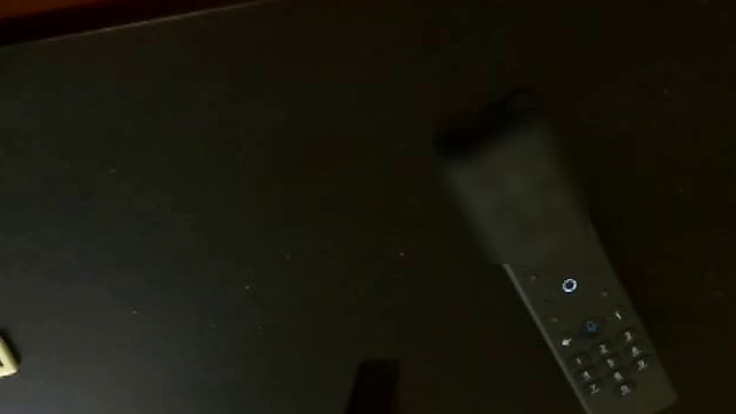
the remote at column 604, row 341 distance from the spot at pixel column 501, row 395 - 75 mm
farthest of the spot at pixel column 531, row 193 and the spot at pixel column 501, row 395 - the spot at pixel column 501, row 395
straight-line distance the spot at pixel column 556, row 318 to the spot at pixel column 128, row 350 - 201 mm
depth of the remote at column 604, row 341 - 395 mm
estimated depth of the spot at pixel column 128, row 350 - 412 mm
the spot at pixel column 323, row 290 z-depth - 408 mm
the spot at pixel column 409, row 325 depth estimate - 421 mm
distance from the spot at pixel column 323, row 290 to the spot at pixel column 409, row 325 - 47 mm
